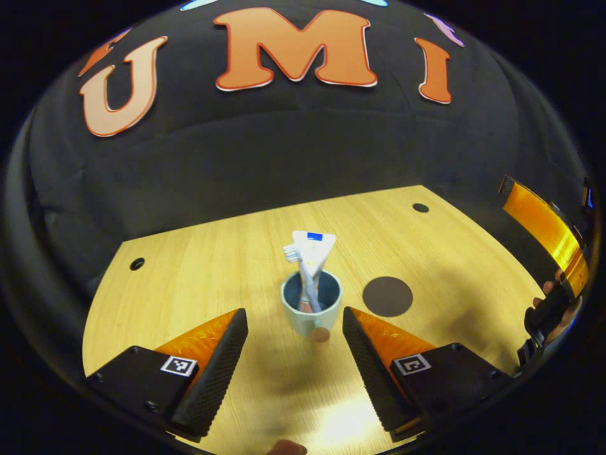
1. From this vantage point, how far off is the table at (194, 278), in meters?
0.334
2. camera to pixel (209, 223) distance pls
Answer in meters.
0.488
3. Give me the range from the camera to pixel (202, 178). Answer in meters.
0.409
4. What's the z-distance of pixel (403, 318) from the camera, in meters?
0.240
